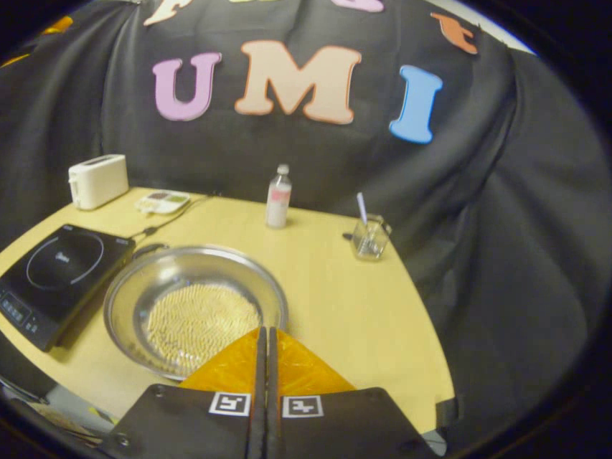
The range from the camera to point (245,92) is 26.0 in.
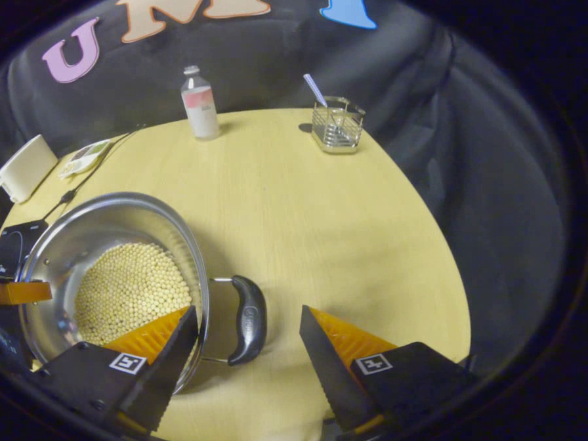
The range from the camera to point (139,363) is 1.9 in.
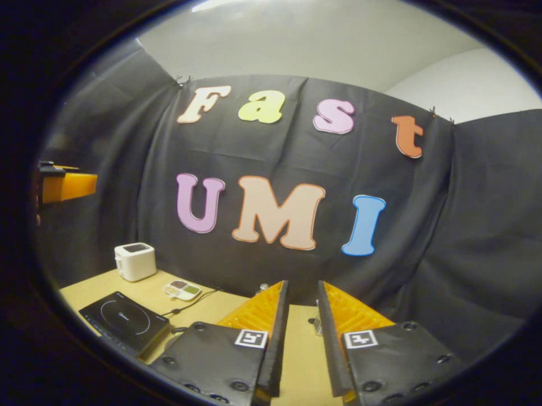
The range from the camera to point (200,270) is 35.3 in.
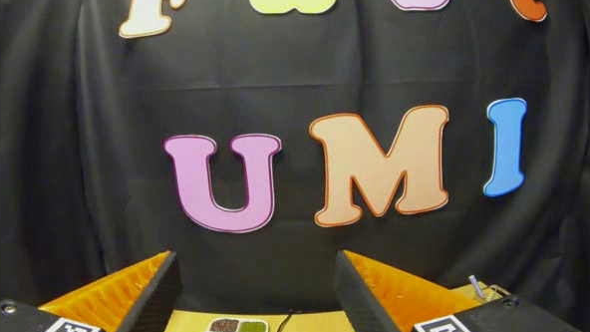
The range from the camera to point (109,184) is 35.0 in.
